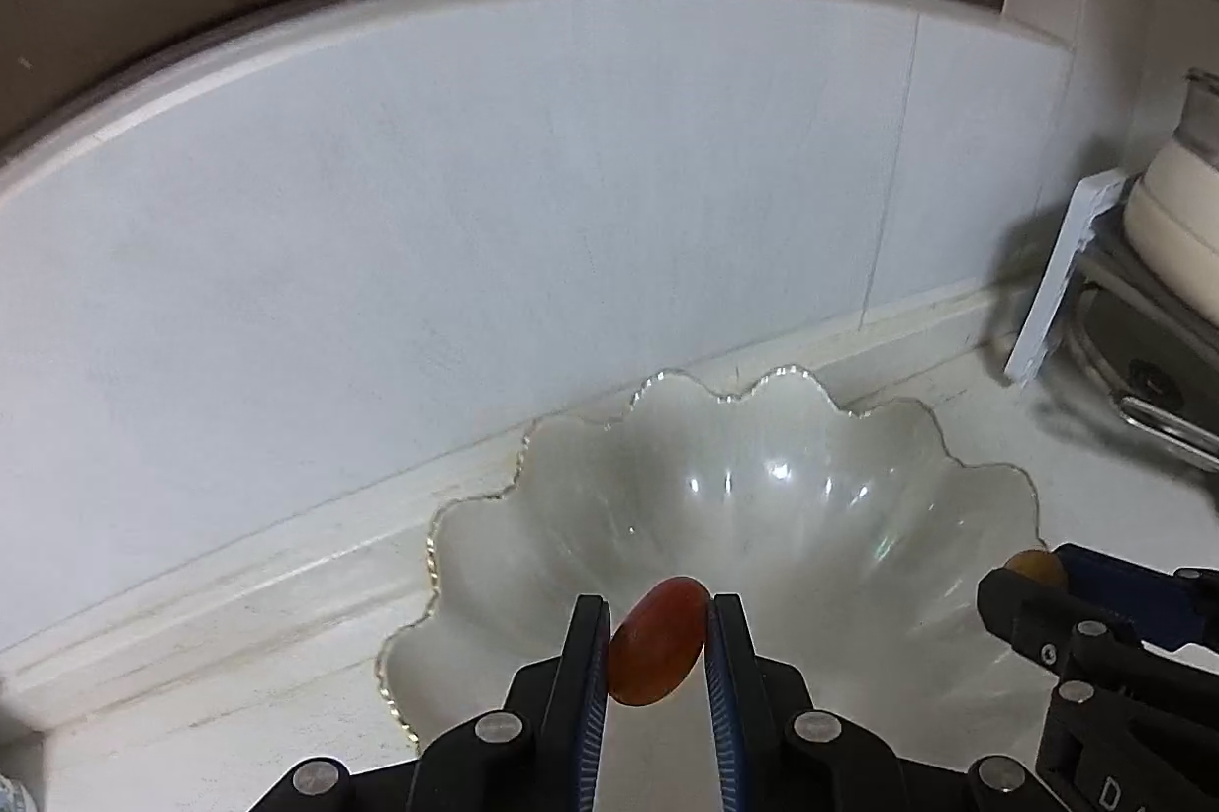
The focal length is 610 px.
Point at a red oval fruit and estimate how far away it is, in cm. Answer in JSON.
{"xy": [654, 650], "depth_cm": 10.4}
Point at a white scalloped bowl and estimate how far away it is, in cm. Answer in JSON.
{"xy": [852, 538], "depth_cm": 28.6}
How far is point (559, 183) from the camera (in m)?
0.209
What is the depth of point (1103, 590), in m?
0.132
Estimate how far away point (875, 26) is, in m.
0.215
